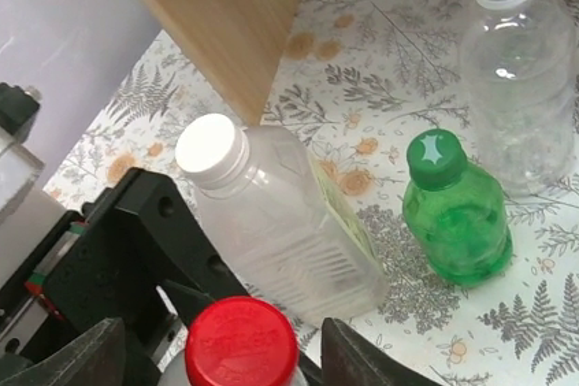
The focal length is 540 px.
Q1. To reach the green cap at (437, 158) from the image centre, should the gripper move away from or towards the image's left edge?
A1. Away from

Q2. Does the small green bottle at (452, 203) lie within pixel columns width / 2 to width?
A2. Yes

